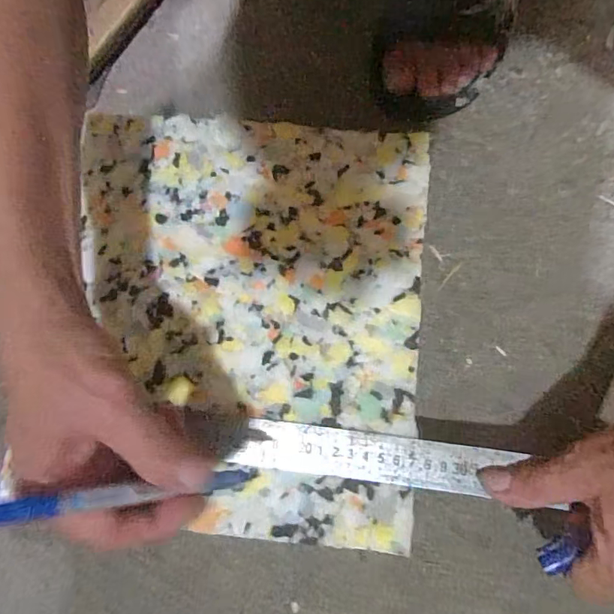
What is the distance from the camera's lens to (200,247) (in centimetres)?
35.0

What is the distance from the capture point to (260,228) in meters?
0.35

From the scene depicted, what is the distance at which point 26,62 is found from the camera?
240 millimetres

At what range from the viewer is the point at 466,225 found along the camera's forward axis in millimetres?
390

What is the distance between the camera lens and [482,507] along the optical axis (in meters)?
0.33

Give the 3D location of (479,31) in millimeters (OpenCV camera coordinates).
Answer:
(145, -231, 395)

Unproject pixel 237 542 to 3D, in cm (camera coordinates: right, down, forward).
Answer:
(-5.0, 16.9, 33.5)

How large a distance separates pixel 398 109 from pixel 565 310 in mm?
221

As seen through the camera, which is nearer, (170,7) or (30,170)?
(30,170)

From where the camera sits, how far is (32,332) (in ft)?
0.70

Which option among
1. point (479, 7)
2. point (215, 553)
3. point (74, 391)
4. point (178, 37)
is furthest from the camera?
point (178, 37)

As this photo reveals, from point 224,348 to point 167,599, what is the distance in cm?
17.9

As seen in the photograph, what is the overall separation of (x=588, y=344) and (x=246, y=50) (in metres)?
0.40

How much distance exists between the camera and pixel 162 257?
1.145 feet

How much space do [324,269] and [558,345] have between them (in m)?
0.19

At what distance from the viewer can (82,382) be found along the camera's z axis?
20.6cm

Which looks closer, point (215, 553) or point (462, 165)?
point (215, 553)

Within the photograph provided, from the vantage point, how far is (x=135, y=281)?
1.130 feet

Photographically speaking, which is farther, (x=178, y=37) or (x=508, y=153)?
(x=178, y=37)

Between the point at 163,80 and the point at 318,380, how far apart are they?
1.064ft

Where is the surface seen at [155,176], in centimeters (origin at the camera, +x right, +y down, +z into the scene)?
(-11.8, -10.2, 36.6)

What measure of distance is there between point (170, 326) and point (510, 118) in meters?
0.34

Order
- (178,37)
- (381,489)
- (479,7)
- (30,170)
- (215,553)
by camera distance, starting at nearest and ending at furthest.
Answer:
1. (30,170)
2. (381,489)
3. (215,553)
4. (479,7)
5. (178,37)
